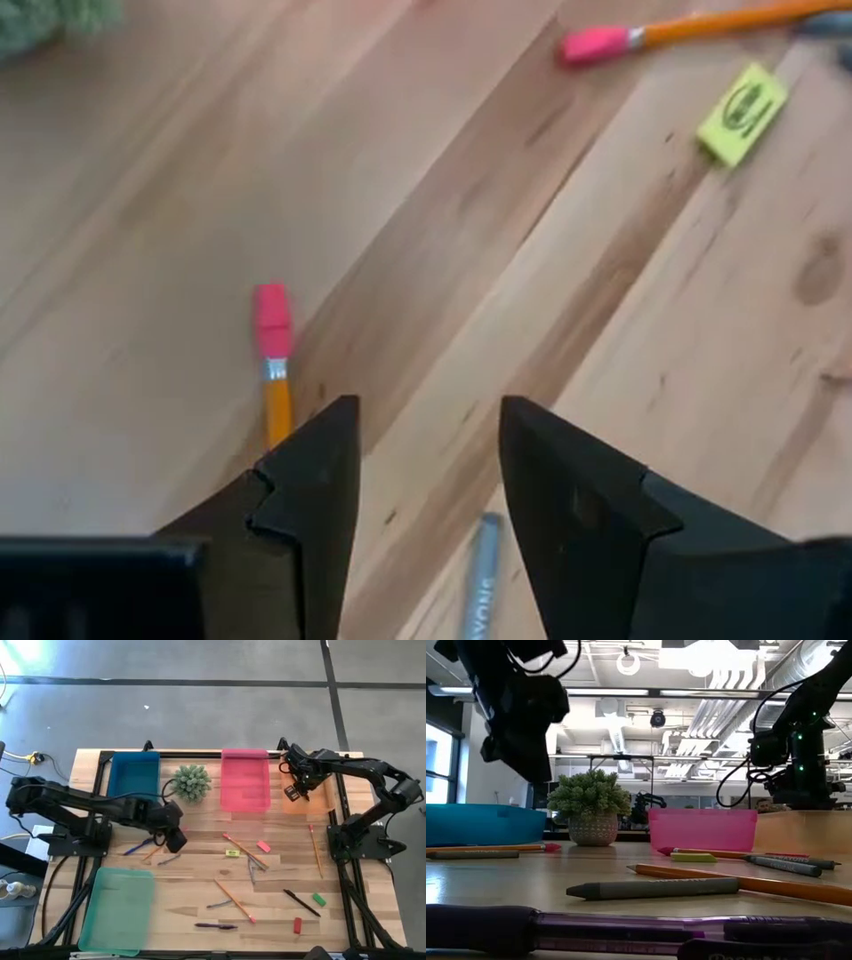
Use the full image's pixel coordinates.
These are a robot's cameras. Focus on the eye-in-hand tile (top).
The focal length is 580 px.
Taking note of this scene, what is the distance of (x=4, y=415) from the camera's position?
167 mm

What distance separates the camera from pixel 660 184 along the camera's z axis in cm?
23.2

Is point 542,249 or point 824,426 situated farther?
point 824,426

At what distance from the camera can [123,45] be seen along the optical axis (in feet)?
0.61

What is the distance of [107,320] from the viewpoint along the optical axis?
0.582ft

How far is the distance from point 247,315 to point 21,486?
0.09 metres

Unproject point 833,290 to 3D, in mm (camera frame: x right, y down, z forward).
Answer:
(167, -12, 247)

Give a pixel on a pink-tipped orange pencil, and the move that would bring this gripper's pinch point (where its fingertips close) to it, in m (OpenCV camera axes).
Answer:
(273,365), offset (-0.053, -0.005, 0.077)

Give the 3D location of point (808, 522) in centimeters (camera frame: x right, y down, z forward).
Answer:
(14.9, 7.9, 23.2)

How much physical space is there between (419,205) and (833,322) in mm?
178

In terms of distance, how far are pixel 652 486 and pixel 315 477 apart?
42mm

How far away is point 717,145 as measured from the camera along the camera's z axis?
0.24 m

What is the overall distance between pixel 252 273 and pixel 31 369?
7.5 cm

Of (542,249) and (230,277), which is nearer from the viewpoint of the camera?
(230,277)

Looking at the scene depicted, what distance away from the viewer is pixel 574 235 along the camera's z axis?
0.22 m

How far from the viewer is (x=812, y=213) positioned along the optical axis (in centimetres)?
24.8

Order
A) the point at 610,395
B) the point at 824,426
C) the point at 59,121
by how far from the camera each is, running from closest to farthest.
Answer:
the point at 59,121 → the point at 610,395 → the point at 824,426

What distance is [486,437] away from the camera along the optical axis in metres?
0.20
